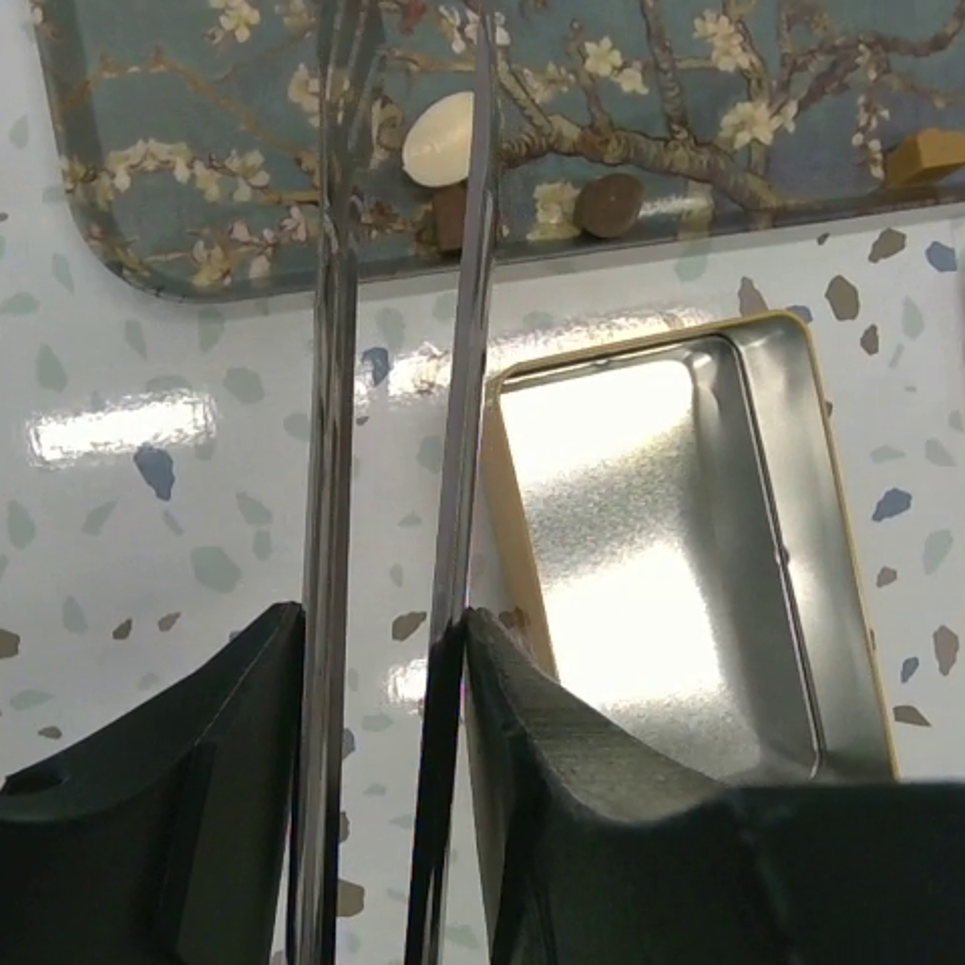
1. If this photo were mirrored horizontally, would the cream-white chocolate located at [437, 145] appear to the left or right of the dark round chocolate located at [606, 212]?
right
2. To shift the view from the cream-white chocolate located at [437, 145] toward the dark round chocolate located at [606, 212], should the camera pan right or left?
right
